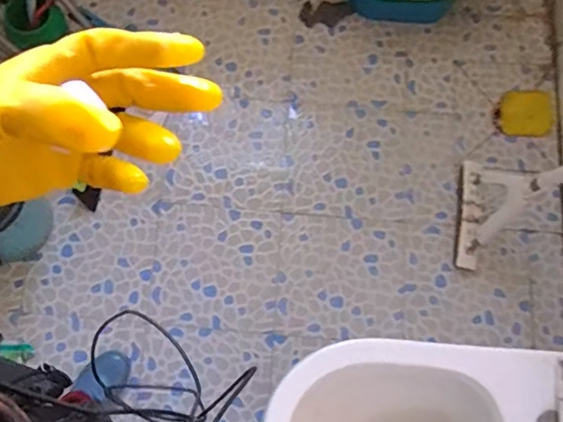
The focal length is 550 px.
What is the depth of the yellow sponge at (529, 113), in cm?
136.7
